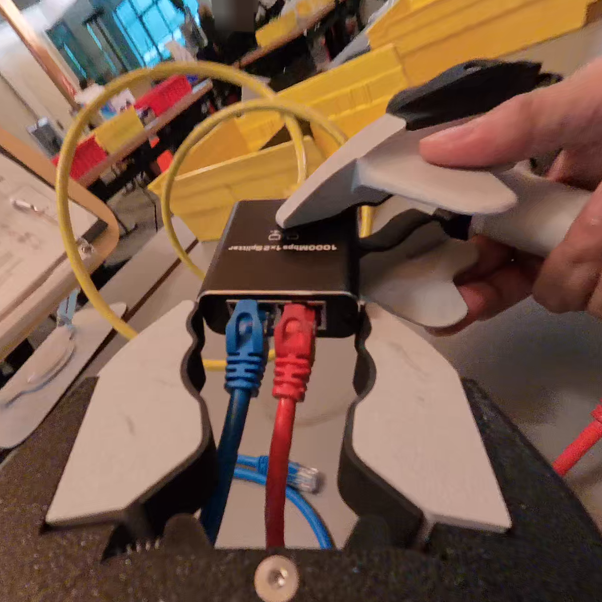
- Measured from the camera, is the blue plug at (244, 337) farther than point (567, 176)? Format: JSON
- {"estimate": false}
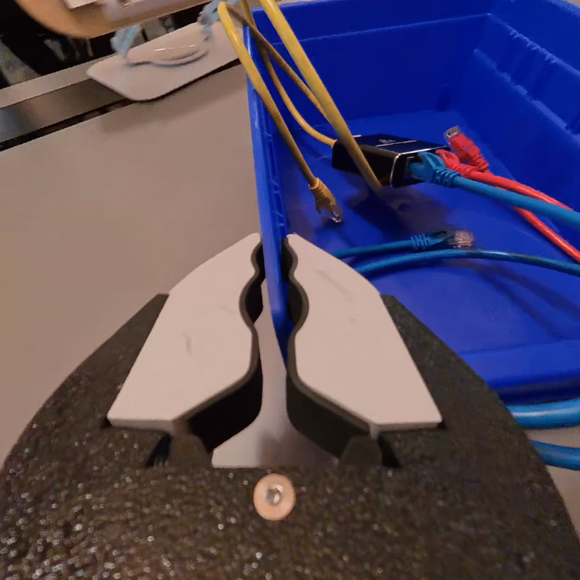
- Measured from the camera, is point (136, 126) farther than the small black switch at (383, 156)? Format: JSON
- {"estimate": true}
